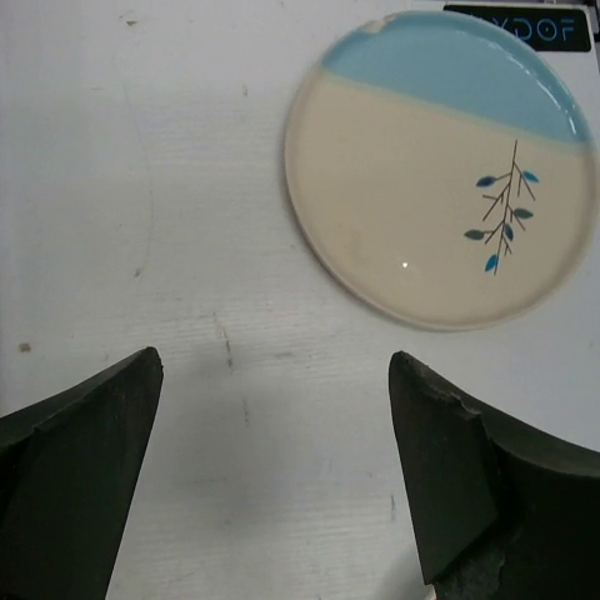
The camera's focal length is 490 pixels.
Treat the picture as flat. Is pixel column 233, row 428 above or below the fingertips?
below
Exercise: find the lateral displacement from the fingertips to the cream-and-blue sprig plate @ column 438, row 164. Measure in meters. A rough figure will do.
0.10 m right
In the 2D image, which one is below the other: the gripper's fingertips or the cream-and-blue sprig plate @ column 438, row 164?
the gripper's fingertips
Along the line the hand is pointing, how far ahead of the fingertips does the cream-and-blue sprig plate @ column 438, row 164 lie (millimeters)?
187 mm
